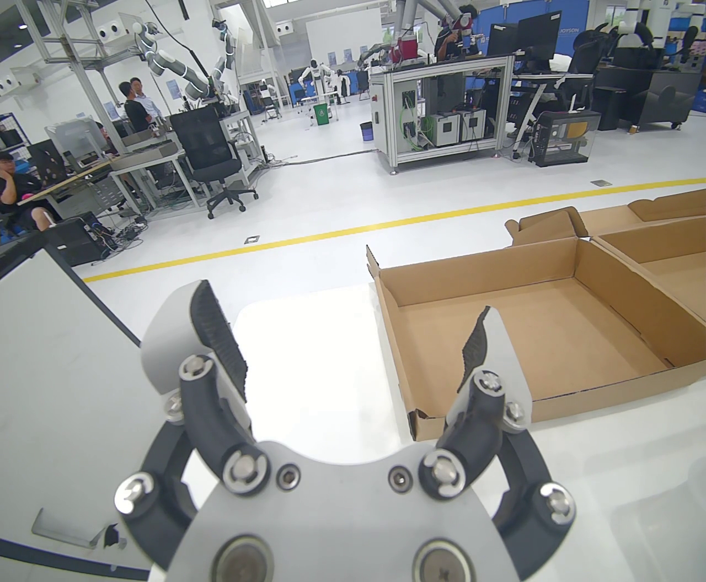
**If I'm looking through this camera, how far away is the spot at pixel 302,388?**
approximately 0.35 metres

**If I'm looking through this camera, how far away is the spot at pixel 614,407?**
approximately 0.26 metres

**If I'm looking through this camera, how far away is the spot at pixel 543,122?**
approximately 2.43 metres

**If I'm looking through this camera, how far away is the spot at pixel 108,300?**
approximately 2.07 metres

**If I'm looking through this camera, how far away is the spot at pixel 188,164?**
approximately 2.85 metres

**If I'm looking through this camera, how far away is the spot at pixel 422,23?**
approximately 2.81 metres

**Give me the depth of the spot at pixel 519,216.**
approximately 1.92 metres

